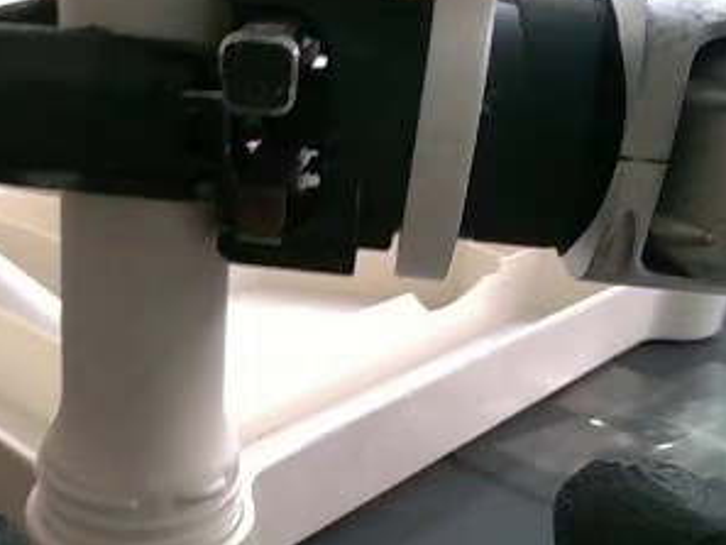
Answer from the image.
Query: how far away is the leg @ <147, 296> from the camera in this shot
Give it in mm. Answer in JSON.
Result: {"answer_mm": 200}
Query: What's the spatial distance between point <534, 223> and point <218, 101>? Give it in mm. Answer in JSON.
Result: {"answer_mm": 62}
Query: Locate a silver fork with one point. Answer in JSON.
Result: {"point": null}
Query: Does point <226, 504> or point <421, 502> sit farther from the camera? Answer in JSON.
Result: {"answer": "point <421, 502>"}
